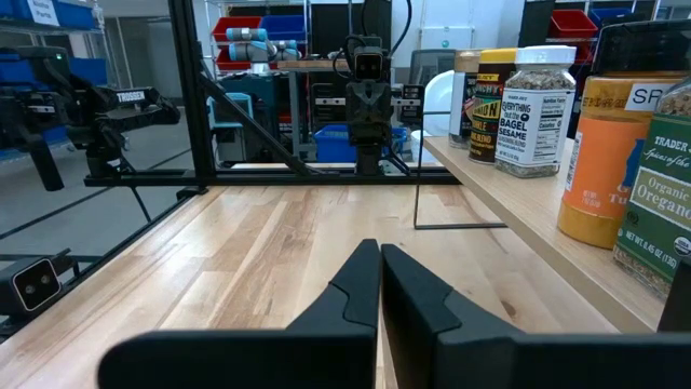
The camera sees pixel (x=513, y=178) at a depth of 31cm.
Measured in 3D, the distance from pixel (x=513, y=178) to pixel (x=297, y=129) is 260cm.
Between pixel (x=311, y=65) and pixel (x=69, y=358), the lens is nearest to pixel (x=69, y=358).
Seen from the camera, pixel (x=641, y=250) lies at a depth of 16cm.
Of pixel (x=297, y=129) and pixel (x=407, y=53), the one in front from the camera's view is pixel (x=297, y=129).
